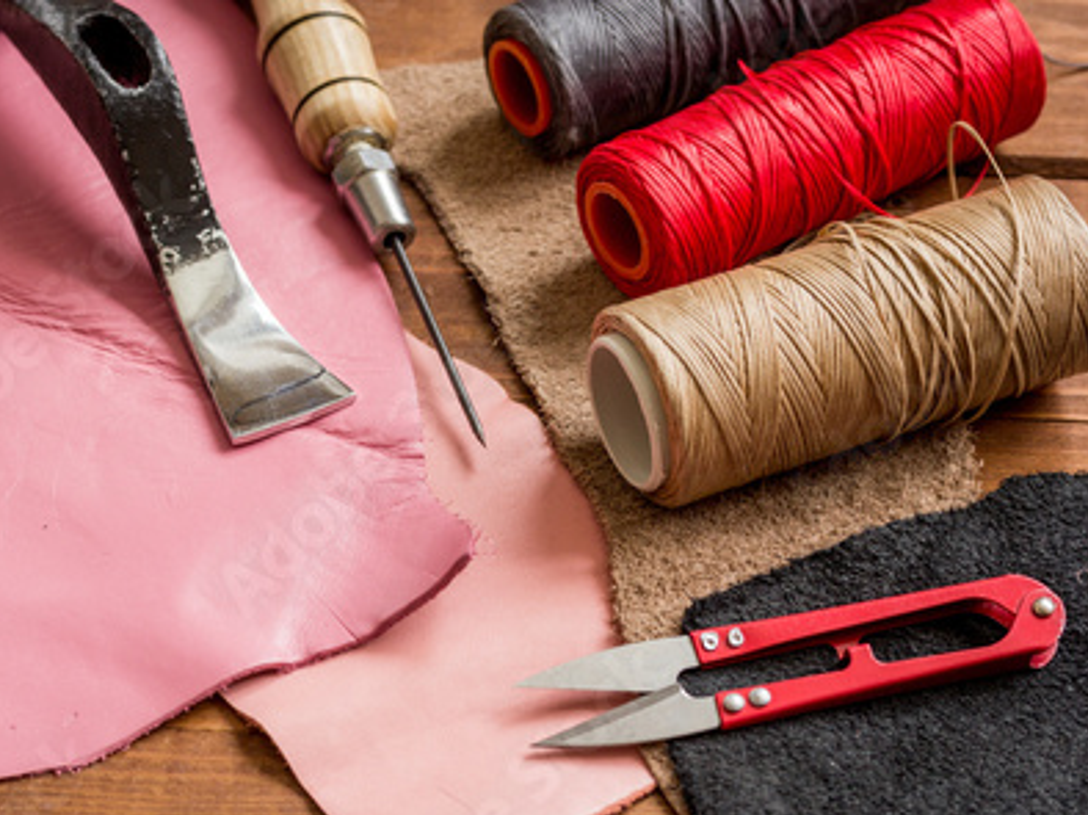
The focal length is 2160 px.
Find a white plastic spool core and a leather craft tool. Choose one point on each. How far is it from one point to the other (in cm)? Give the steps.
White plastic spool core: pixel (628, 410), depth ≈ 44.7 cm
Leather craft tool: pixel (788, 636), depth ≈ 41.0 cm
Offset in the image plane ≈ 5.2 cm
Depth offset = 44.7 − 41.0 = 3.7 cm
Total distance = √(offset in the image plane² + depth offset²) = √(5.2² + 3.7²) = 6.4 cm
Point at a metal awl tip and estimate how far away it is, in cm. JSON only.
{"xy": [437, 338], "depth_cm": 46.1}
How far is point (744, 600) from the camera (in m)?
0.426
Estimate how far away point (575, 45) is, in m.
0.485
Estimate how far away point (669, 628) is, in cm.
42.3
